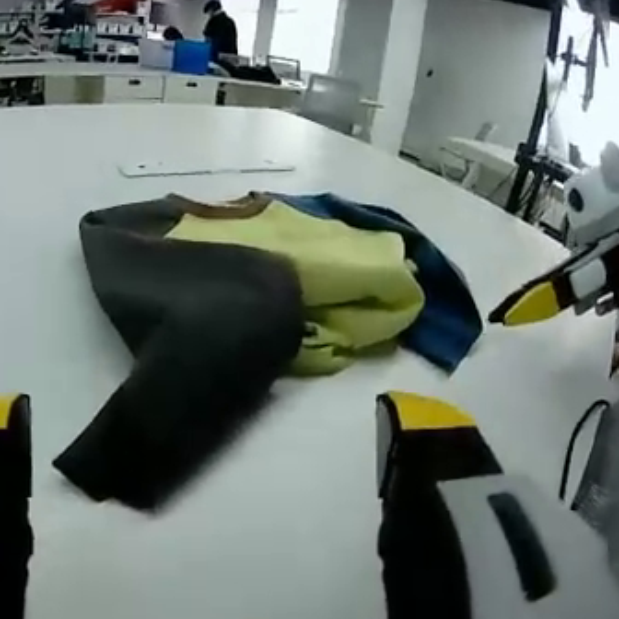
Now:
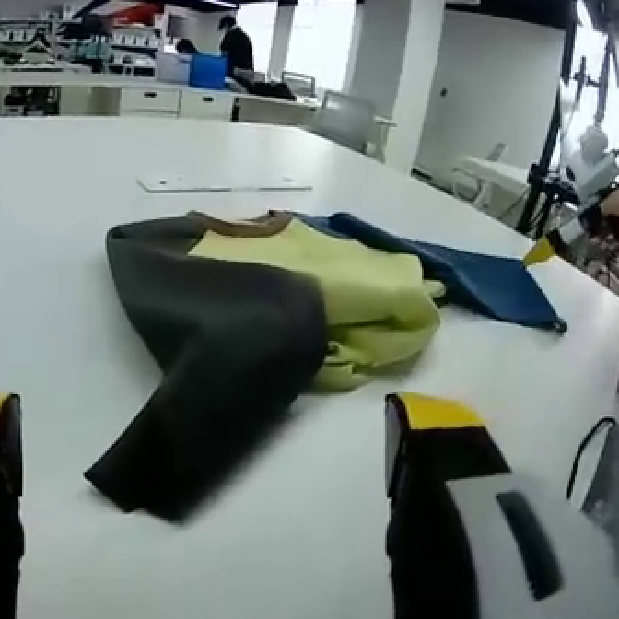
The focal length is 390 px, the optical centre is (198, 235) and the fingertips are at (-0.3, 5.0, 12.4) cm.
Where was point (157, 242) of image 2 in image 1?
[133, 226]
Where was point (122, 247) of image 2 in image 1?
[96, 232]
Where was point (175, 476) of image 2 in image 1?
[149, 464]
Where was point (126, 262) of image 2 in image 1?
[99, 247]
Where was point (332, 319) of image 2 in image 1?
[309, 300]
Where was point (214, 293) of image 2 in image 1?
[188, 276]
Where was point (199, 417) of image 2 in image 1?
[171, 402]
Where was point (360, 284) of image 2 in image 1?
[338, 264]
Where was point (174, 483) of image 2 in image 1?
[148, 471]
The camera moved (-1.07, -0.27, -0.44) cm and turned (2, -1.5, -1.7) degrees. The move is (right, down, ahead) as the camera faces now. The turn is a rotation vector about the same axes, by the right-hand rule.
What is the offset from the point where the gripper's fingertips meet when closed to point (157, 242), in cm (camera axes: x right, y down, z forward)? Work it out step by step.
Match in image 1: (133, 226)
Lens distortion: too large to triangulate
Estimated depth ~ 37.0 cm
Right of the camera = (x - centre x) * depth / focal length = (157 - 198) * 37.0 / 390 = -3.9 cm
Down from the camera = (y - centre y) * depth / focal length = (242 - 235) * 37.0 / 390 = 0.7 cm
Offset = (right, down, depth) - fingertips = (-3.9, 0.7, 37.0) - (-0.3, 5.0, 12.4) = (-3.6, -4.3, 24.6) cm
Between the fingers? no
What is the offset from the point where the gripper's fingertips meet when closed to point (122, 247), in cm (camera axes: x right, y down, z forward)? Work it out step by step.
Match in image 1: (96, 232)
Lens distortion: too large to triangulate
Estimated depth ~ 31.3 cm
Right of the camera = (x - centre x) * depth / focal length = (122 - 198) * 31.3 / 390 = -6.1 cm
Down from the camera = (y - centre y) * depth / focal length = (247 - 235) * 31.3 / 390 = 1.0 cm
Offset = (right, down, depth) - fingertips = (-6.1, 1.0, 31.3) - (-0.3, 5.0, 12.4) = (-5.8, -4.0, 18.9) cm
Between the fingers? no
